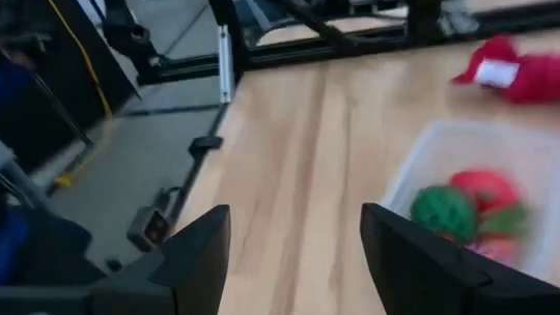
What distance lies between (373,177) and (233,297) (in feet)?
0.745

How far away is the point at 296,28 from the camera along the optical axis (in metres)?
0.783

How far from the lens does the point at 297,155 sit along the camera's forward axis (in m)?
0.502

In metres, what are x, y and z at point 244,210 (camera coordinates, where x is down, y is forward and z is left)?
(0.072, 0.450, 0.049)

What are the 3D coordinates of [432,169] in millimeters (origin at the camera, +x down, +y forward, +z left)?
(14, 396, -176)

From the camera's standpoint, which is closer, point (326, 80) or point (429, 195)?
point (429, 195)

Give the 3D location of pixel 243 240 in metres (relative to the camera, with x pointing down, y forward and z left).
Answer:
(0.104, 0.416, 0.046)

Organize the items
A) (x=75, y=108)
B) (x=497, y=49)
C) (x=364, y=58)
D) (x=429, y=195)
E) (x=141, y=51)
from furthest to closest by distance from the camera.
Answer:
(x=75, y=108) > (x=141, y=51) > (x=364, y=58) > (x=497, y=49) > (x=429, y=195)

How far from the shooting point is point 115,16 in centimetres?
66.0

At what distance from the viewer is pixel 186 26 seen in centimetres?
352.6

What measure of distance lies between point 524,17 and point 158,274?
740mm

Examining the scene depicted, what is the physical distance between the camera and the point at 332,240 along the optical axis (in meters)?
0.388

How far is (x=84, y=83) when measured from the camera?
92.49 inches

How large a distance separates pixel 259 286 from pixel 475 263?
1.085 feet

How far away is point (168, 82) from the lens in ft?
2.572

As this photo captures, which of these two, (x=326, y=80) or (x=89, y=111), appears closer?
(x=326, y=80)

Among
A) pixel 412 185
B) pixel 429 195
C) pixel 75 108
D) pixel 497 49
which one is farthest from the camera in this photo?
pixel 75 108

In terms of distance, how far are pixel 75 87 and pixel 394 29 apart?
234.7cm

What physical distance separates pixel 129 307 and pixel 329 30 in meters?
0.659

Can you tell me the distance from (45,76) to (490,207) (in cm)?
255.5

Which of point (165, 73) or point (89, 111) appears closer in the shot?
point (165, 73)

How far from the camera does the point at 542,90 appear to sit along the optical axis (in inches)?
17.58

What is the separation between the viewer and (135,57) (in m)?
0.746
